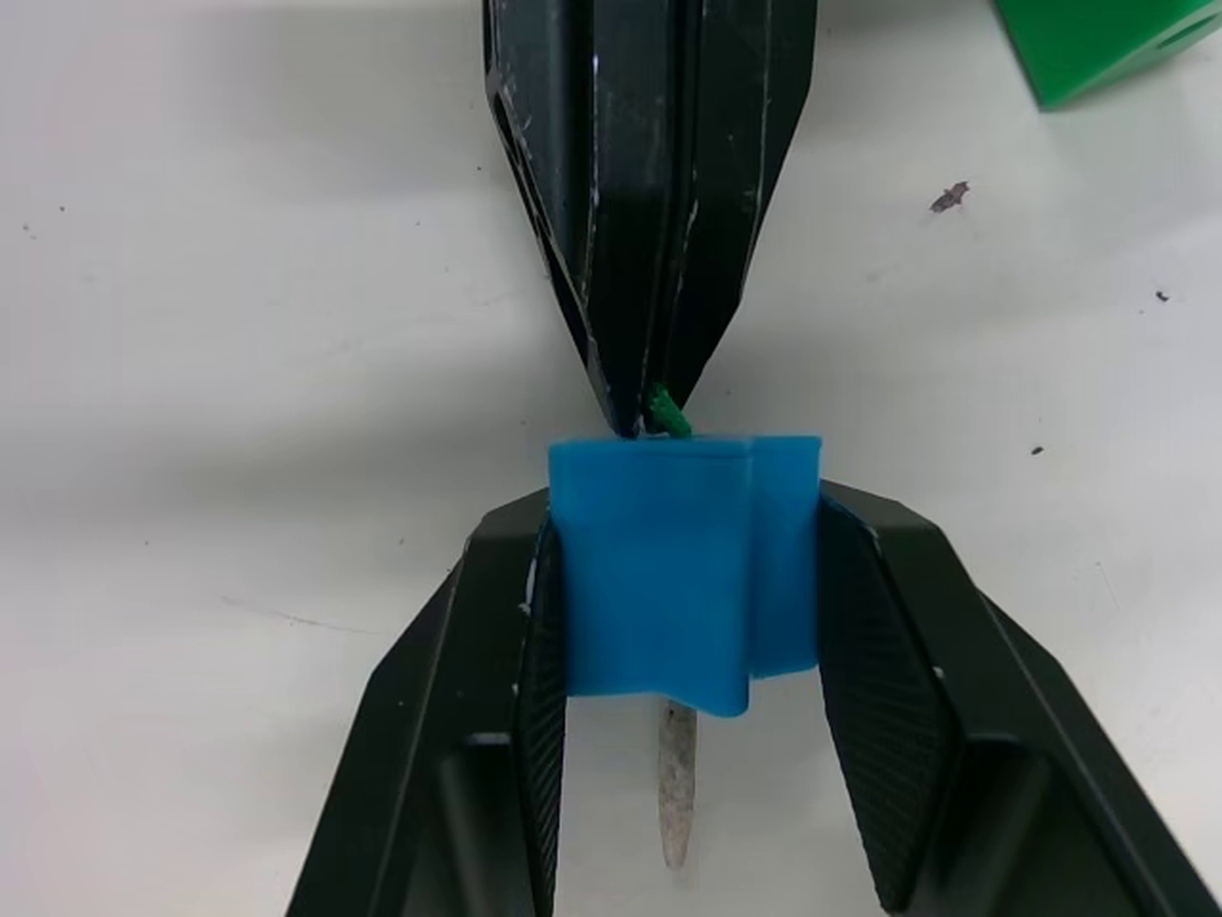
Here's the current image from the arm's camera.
<question>Edge to edge, how wide is the blue block located at [684, 533]? Tell me briefly.</question>
<answer>Around 1.1 in across.</answer>
<question>So how far away from us is the green block located at [1075, 46] in this picture? Tell me briefly.</question>
<answer>4.3 in.</answer>
<question>What's the distance between the blue block located at [684, 533] and the green block located at [1075, 46]? Tell me briefly.</question>
<answer>Best guess: 3.8 in.</answer>
